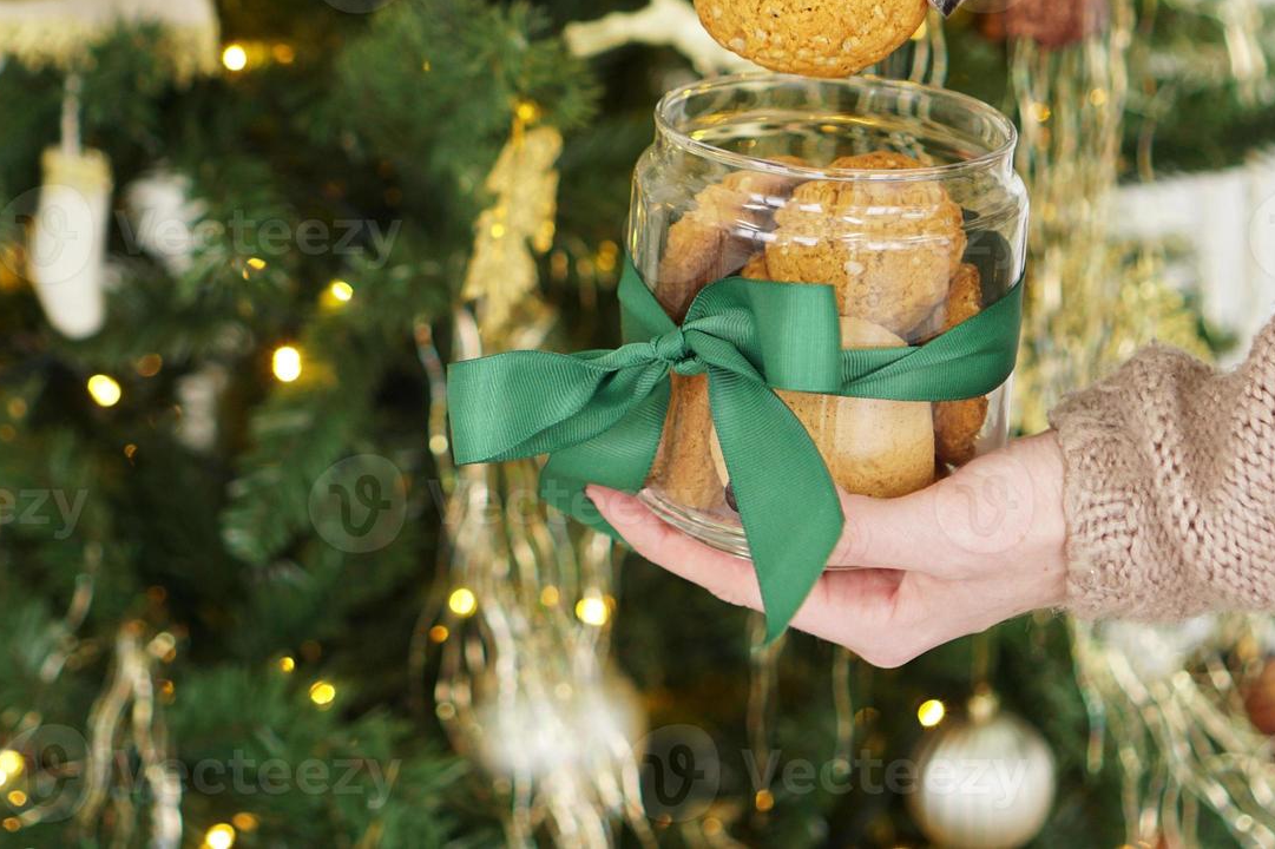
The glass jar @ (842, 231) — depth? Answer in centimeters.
Depth: 57.9 centimeters.

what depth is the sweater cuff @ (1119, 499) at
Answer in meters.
The camera is 0.571 meters from the sweater cuff @ (1119, 499).

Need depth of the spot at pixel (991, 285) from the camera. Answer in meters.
Somewhere near 0.613 meters.

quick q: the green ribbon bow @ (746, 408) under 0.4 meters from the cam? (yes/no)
no

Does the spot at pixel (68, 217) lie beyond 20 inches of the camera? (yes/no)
yes

